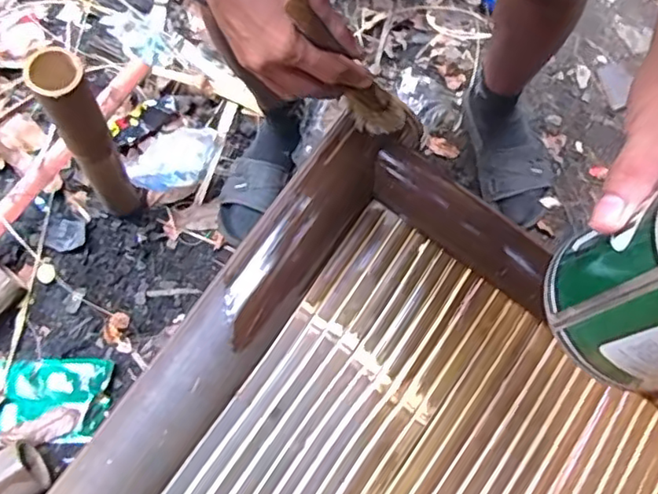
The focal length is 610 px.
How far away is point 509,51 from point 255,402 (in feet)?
1.653

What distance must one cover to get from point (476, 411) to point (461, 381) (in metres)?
0.030

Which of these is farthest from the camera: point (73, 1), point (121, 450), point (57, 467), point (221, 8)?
point (73, 1)

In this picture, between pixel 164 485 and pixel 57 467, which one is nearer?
pixel 164 485

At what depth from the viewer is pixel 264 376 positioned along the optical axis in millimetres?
559

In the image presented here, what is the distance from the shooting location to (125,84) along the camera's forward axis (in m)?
0.965

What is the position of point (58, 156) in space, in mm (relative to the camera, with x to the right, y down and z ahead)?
(-406, -135, 915)

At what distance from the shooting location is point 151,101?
3.317ft

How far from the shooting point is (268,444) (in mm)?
548

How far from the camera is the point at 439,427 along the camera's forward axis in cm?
56.8

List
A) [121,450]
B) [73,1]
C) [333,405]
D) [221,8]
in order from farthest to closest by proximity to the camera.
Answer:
[73,1] > [333,405] > [121,450] > [221,8]

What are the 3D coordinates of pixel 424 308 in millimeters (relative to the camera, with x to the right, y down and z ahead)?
(91, 59, 589)

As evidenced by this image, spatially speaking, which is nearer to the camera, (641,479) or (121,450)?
(121,450)

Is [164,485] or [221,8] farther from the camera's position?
[164,485]

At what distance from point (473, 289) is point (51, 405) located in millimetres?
661

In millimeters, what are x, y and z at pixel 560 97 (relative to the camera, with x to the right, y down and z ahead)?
(416, -270, 1111)

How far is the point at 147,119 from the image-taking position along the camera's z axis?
1.010 meters

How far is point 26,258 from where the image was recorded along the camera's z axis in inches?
37.14

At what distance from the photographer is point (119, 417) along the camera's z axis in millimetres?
523

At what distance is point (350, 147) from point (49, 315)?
0.596m

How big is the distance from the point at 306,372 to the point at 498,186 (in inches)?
22.26

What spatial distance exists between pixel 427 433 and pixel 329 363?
110mm

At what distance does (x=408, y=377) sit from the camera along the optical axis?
57.1cm
